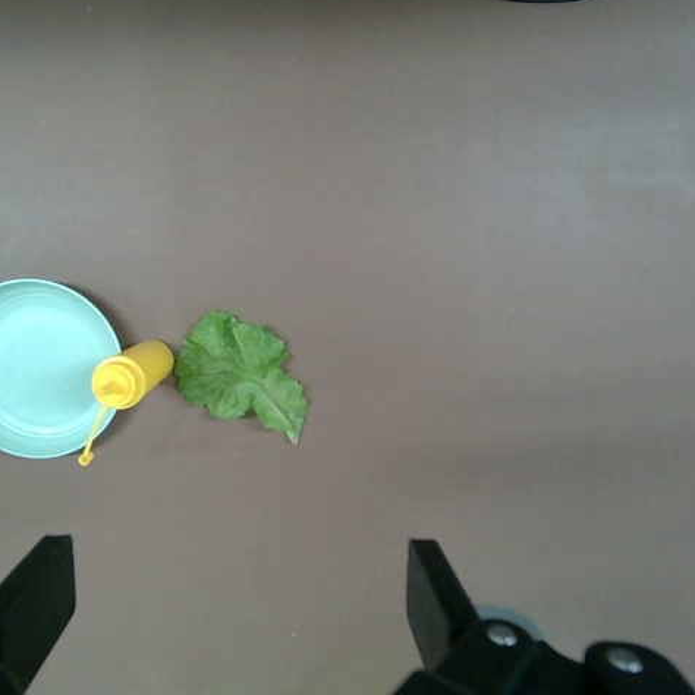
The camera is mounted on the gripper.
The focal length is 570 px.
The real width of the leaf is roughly 14.1 cm.
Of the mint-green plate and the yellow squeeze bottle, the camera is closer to the yellow squeeze bottle.
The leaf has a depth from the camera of 62.5 cm.
